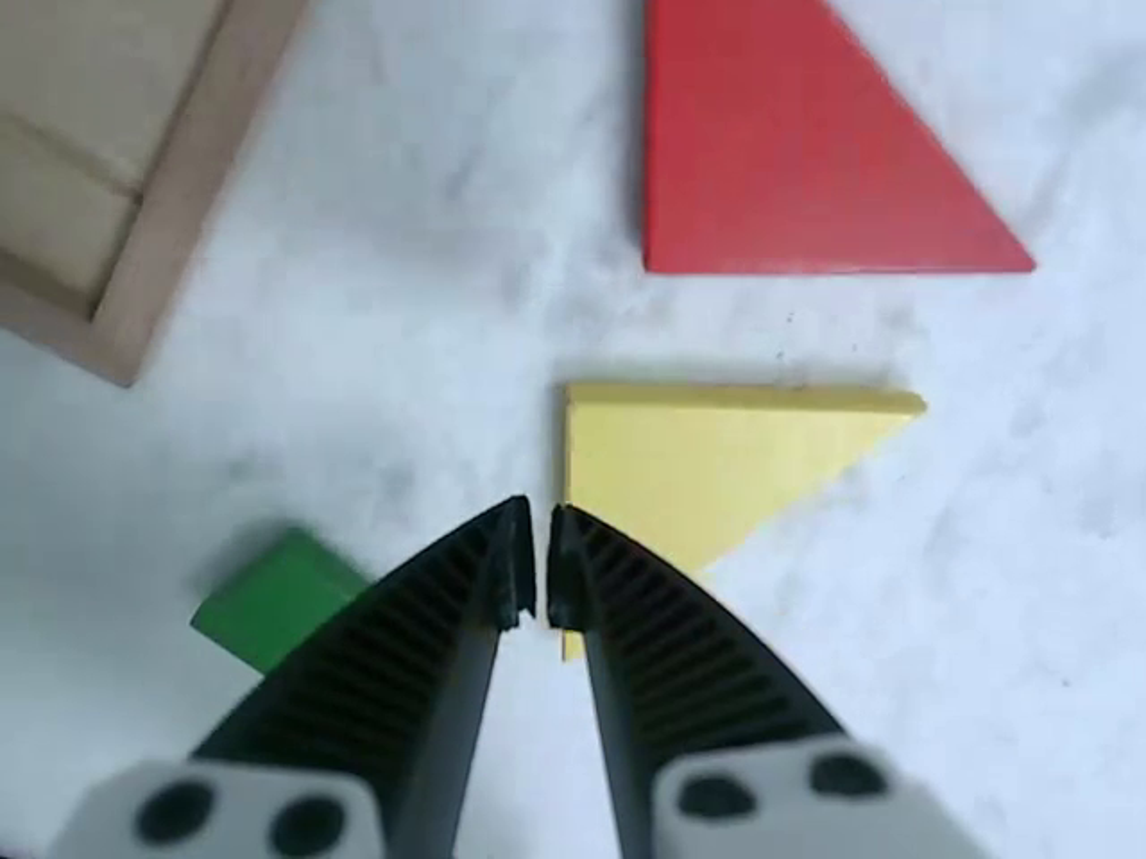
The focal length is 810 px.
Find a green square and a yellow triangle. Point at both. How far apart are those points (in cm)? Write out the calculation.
Green square: at (278, 602), depth ~ 17.0 cm
Yellow triangle: at (709, 476), depth ~ 15.6 cm
Difference across the image ~ 9.3 cm
Depth difference = 17.0 - 15.6 = 1.4 cm
Distance = sqrt(difference across the image**2 + depth difference**2) = sqrt(9.3**2 + 1.4**2) = 9.4 cm
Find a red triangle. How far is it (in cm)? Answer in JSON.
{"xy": [788, 163], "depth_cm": 13.0}
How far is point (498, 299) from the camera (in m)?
0.150
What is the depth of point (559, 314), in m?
0.151
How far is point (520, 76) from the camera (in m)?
0.133
